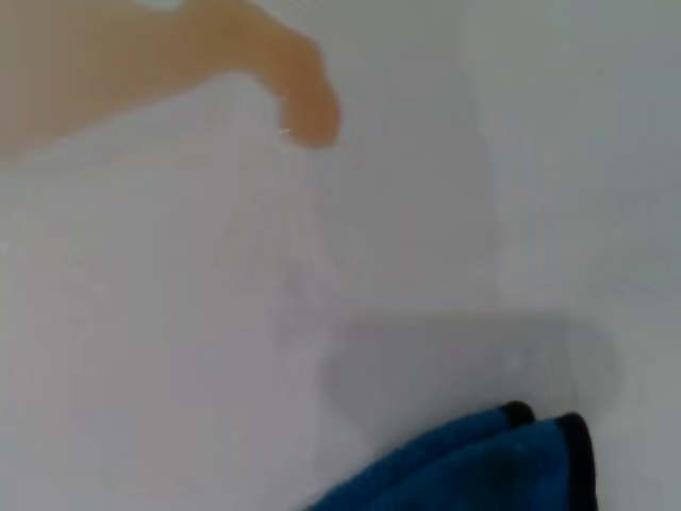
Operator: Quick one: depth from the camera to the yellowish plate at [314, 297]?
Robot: I can't spot any yellowish plate.
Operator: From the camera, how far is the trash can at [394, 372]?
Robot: I can't see the trash can here.
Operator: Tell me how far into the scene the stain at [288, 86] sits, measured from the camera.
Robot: The distance between the lens and the stain at [288, 86] is 0.210 meters.
